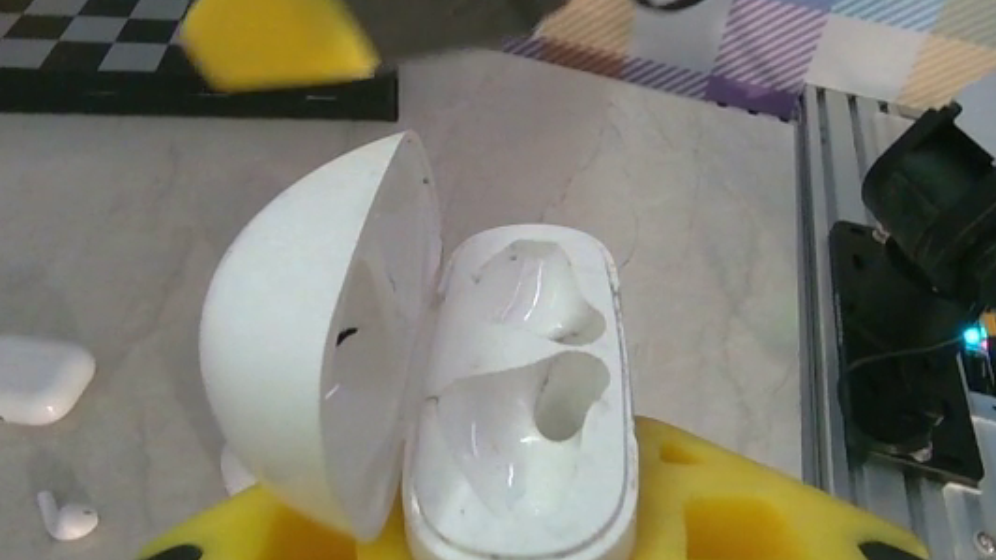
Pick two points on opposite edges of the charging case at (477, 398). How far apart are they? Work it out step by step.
Real size ≈ 4.1 cm
Edge pixels: (245, 226), (633, 514)
Apparent size = sqrt((633 - 245)^2 + (514 - 226)^2) = 483 px
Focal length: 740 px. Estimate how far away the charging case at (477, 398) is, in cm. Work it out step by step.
Depth = focal length * real size / apparent size = 740 * 4.1 / 483 = 6.3 cm
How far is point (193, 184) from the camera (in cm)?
50.9
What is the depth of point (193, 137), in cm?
54.9
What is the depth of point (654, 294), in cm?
47.6
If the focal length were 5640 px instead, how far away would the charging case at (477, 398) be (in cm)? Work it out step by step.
Depth = focal length * real size / apparent size = 5640 * 4.1 / 483 = 47.9 cm
